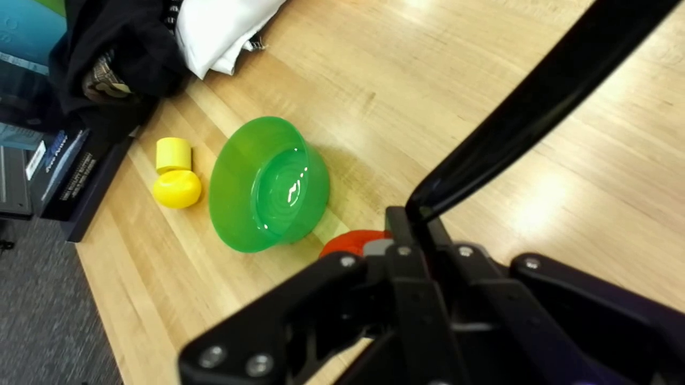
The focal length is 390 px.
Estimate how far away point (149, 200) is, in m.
0.511
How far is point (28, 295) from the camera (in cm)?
299.3
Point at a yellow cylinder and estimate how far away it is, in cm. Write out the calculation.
Position in the image: (174, 153)
Endpoints: (173, 137), (173, 170)
Size in the image = 170 − 137 = 33 px
True size ≈ 4.0 cm
Depth = focal length × true size ÷ size in the image = 390 × 4.0 ÷ 33 = 47.3 cm
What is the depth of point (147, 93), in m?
0.501
